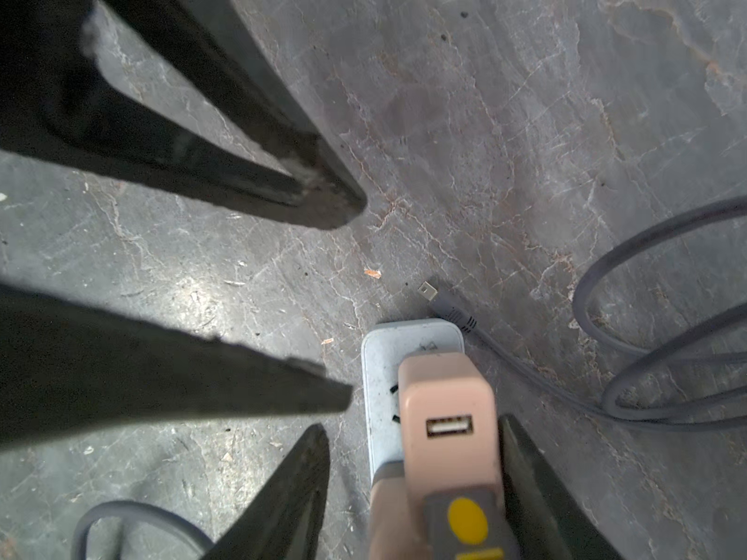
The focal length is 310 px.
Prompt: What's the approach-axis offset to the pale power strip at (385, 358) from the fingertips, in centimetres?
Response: Looks like 3.6 centimetres.

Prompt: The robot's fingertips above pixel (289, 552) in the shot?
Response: Yes.

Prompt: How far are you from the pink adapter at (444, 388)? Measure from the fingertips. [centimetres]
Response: 2.5 centimetres.

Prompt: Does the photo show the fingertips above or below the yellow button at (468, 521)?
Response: The fingertips appear above the yellow button at (468, 521) in the photo.

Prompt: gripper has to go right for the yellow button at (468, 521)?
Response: Yes

